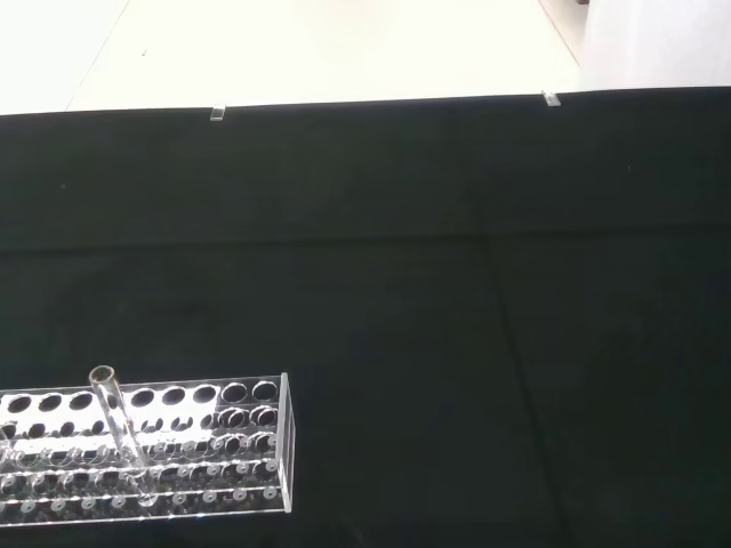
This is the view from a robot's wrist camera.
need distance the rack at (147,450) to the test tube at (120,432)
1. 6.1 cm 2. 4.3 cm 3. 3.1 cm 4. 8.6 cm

2

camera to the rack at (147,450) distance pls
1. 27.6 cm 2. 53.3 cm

2

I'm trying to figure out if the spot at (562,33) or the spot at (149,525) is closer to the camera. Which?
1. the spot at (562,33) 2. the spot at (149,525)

2

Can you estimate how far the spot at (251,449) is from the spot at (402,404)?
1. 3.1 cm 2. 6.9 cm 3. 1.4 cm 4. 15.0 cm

4

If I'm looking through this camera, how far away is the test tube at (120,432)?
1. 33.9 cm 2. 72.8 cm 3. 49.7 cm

3

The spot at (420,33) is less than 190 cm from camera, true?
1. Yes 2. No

2

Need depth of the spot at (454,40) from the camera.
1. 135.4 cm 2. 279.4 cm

2

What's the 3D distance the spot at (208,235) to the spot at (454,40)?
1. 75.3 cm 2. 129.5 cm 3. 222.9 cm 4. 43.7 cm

3

